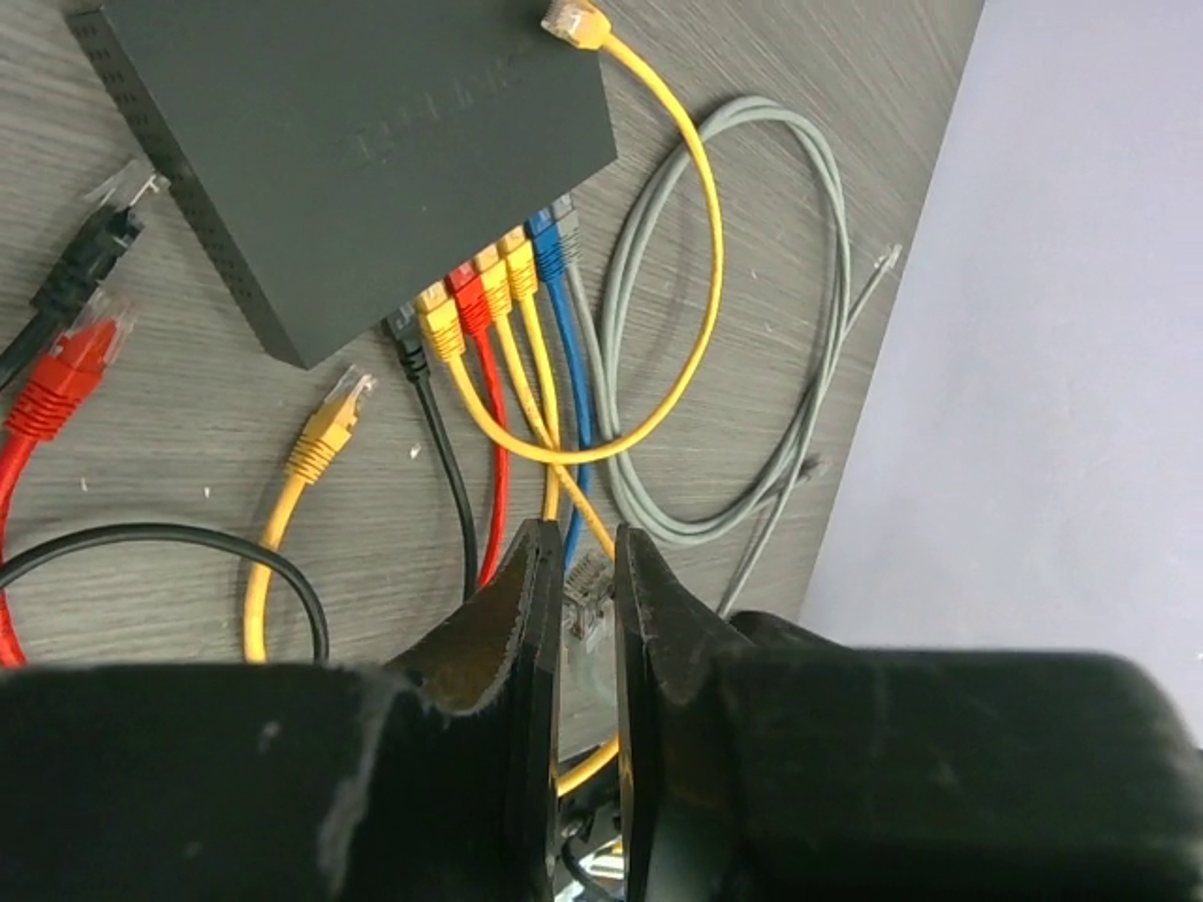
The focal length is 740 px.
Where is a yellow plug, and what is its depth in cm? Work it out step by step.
Position in the image: (328, 431)
Edge pixels: (297, 477), (367, 372)
Size in the image = √((367 - 297)² + (477 - 372)²) = 126 px
Real size ≈ 4.2 cm
Depth = focal length · real size / size in the image = 740 · 4.2 / 126 = 24.7 cm
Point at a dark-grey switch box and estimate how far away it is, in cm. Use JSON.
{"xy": [348, 145], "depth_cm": 21.2}
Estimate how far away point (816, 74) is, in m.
0.457
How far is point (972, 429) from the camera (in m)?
0.685
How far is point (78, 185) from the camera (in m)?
0.185
